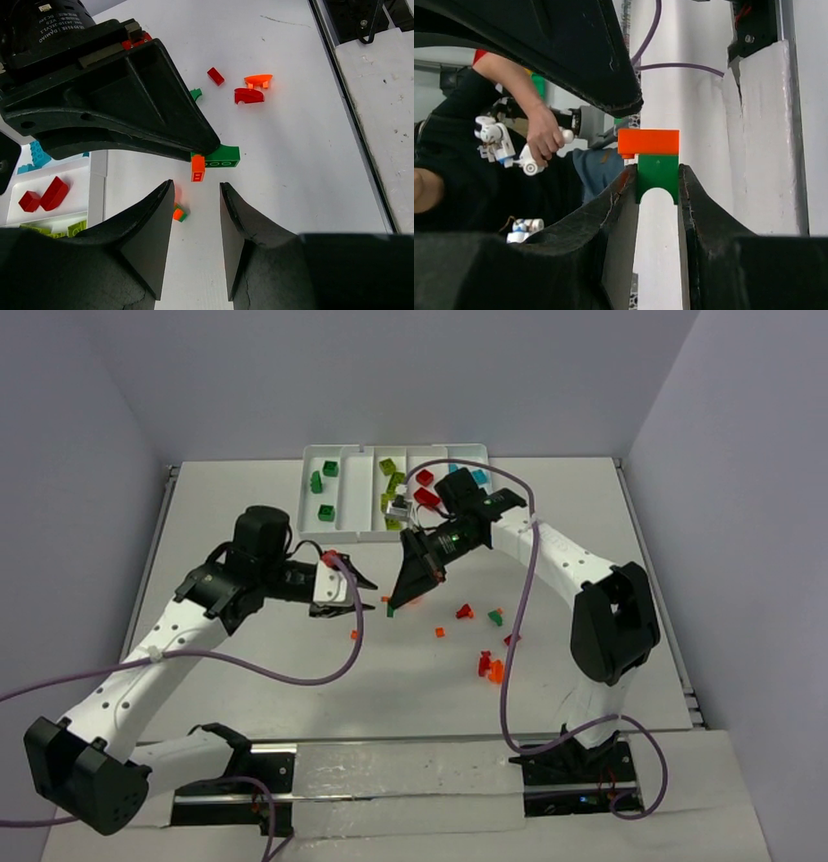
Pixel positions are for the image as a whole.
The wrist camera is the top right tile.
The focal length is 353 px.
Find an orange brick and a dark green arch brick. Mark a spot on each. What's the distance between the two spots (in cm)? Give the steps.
Orange brick: pixel (648, 141), depth ≈ 13.5 cm
Dark green arch brick: pixel (657, 174), depth ≈ 13.1 cm
Offset in the image plane ≈ 1.3 cm
Depth offset = 13.5 - 13.1 = 0.4 cm
Total distance = √(offset in the image plane² + depth offset²) = √(1.3² + 0.4²) = 1.4 cm
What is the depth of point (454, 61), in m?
1.984
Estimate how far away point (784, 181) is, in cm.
39.8
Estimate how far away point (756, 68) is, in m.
0.463
